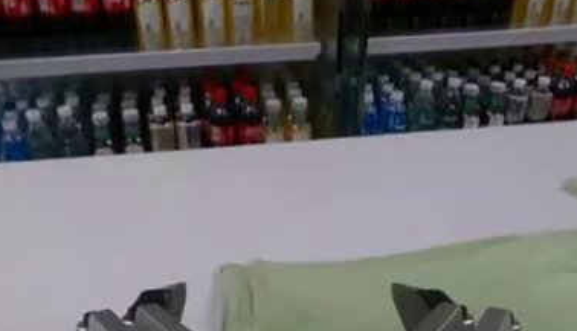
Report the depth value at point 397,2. I'd say 125.9 centimetres.
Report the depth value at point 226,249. I'd say 38.8 centimetres.
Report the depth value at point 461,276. I'd say 36.7 centimetres.
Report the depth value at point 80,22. I'd say 111.1 centimetres.
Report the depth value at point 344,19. I'd say 113.7 centimetres.
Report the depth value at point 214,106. I'd say 125.4 centimetres.
